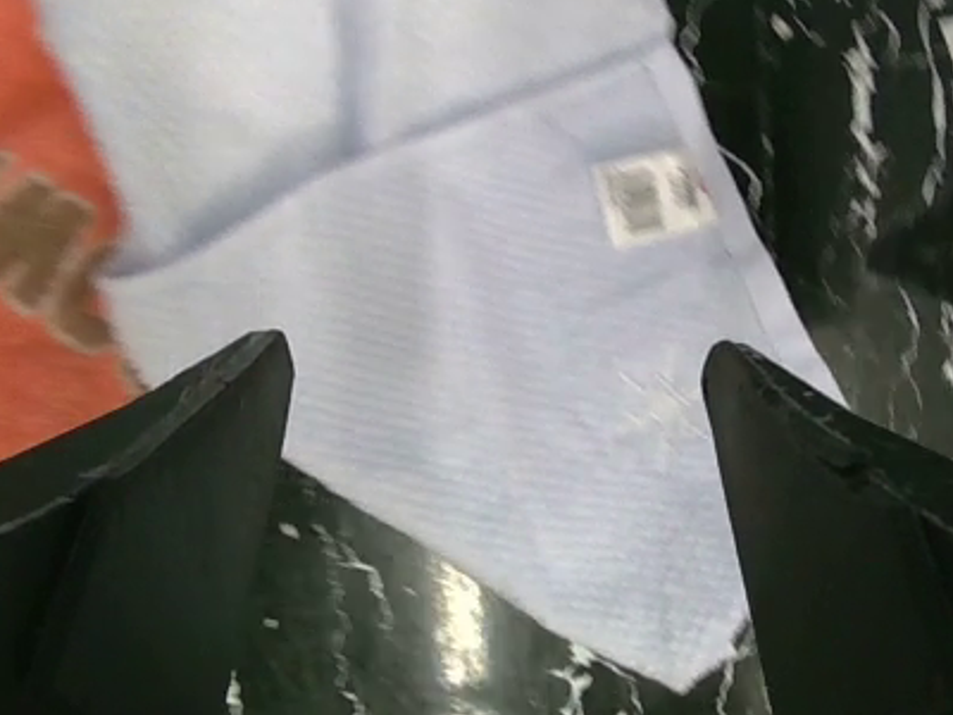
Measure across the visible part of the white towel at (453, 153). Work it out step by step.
True size ≈ 20.0 cm
Opposite edges: (126, 230), (695, 97)
Apparent size = √((695 − 126)² + (230 − 97)²) = 584 px
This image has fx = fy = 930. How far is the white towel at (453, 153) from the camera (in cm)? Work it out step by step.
Distance = focal length × true size / apparent size = 930 × 20.0 / 584 = 31.8 cm
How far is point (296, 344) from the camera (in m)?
0.295
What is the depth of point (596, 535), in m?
0.324
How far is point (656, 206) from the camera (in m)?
0.338
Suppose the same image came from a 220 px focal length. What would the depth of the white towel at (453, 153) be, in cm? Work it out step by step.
Distance = focal length × true size / apparent size = 220 × 20.0 / 584 = 7.5 cm
